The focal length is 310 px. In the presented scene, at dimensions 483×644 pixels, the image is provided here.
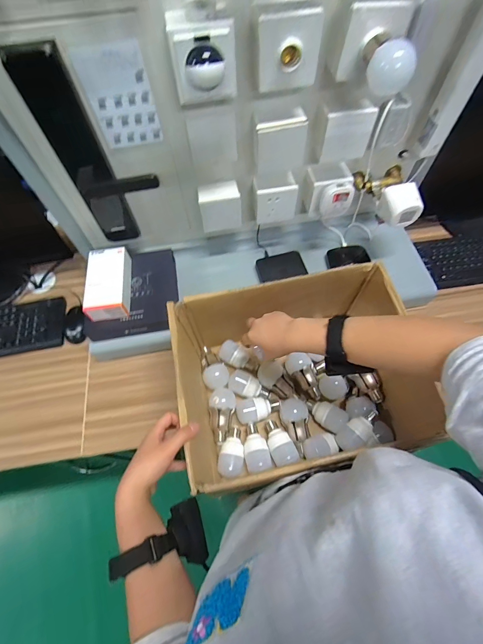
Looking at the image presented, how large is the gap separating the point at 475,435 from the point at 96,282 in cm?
68.3

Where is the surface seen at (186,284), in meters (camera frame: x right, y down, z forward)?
(-0.142, -0.096, 0.799)

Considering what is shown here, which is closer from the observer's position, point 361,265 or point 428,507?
point 428,507

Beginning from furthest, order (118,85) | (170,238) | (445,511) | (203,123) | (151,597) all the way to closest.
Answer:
1. (170,238)
2. (203,123)
3. (118,85)
4. (151,597)
5. (445,511)

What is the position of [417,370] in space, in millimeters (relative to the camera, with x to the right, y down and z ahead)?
(210, 58, 371)

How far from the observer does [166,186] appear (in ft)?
2.233

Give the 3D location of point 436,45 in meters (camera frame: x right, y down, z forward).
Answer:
(0.336, -0.475, 0.535)

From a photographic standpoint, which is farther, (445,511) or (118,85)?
(118,85)

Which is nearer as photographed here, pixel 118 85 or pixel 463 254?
pixel 118 85

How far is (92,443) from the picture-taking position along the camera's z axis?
27.25 inches

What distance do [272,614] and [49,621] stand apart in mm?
1885

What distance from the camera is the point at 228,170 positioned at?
0.644m

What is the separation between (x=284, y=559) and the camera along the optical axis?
0.227 meters

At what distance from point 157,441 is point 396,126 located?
2.327 feet

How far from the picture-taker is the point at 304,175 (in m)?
0.706

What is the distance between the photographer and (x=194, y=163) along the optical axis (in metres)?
0.624

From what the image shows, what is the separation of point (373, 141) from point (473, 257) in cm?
48.7

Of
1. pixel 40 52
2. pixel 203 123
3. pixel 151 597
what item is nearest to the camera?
pixel 151 597

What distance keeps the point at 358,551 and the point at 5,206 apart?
1511mm

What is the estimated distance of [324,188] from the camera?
2.175 ft

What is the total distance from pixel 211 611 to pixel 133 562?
0.188 meters

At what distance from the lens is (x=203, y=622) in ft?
0.685

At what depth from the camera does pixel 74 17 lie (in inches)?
16.20
